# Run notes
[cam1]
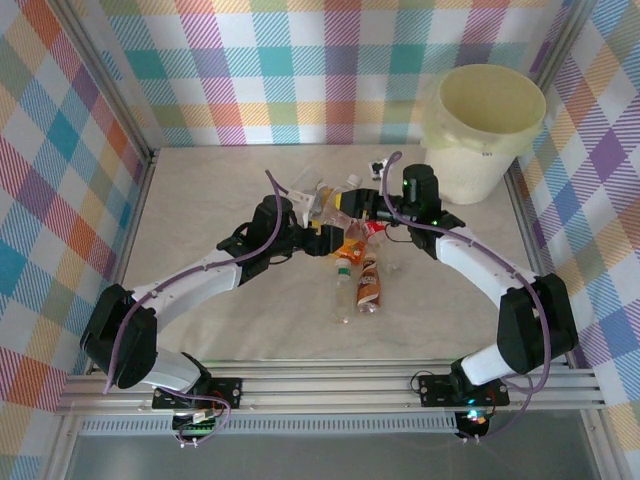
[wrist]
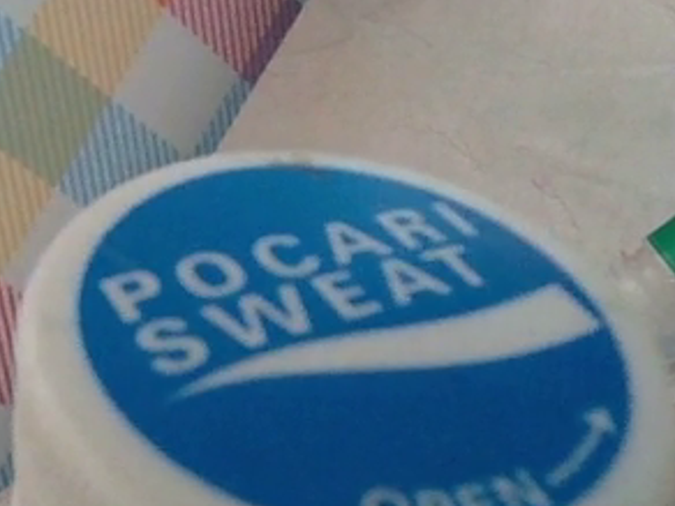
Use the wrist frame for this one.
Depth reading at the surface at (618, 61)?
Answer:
Looks like 479 mm.
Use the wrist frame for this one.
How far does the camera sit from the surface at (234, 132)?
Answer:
About 721 mm.
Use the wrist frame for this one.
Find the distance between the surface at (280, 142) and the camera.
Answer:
Roughly 664 mm.
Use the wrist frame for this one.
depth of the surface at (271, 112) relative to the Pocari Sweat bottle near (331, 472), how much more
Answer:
Estimated 647 mm.
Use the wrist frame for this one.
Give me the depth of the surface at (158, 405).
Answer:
Approximately 50 mm.
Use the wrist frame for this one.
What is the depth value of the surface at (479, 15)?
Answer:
About 582 mm.
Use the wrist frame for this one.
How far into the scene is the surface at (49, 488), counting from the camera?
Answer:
Close to 50 mm.
